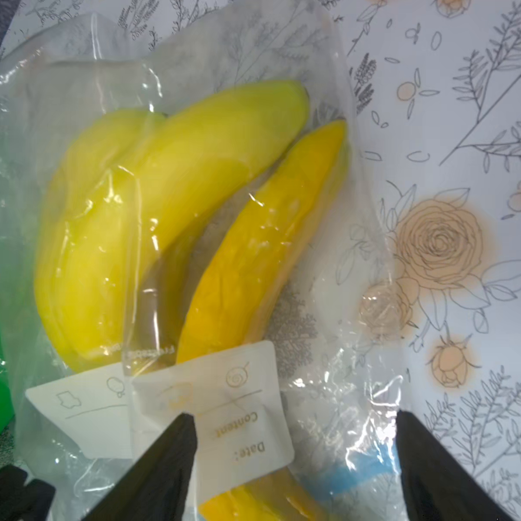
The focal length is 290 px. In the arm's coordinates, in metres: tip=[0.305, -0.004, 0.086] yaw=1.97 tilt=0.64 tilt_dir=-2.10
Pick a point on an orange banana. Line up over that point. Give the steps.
Orange banana: pixel (258, 252)
Going straight down, the gripper lands at: (347, 364)
Offset right in the picture ≈ -0.026 m
Offset up in the picture ≈ 0.056 m
Picture right, in the arm's axes = (cos(yaw), sin(yaw)) = (cos(1.97), sin(1.97)) = (-0.389, 0.921)
Picture up, in the arm's axes = (-sin(yaw), cos(yaw)) = (-0.921, -0.389)
Move = offset right · picture right + offset up · picture up = -0.026 · (-0.389, 0.921) + 0.056 · (-0.921, -0.389) = (-0.041, -0.046) m
New position = tip + move = (0.305, -0.004) + (-0.041, -0.046) = (0.264, -0.050) m
Distance to move = √((-0.041)² + (-0.046)²) = 0.062 m
Lined up already (within 0.02 m)? 0.062 ≥ 0.02, so no
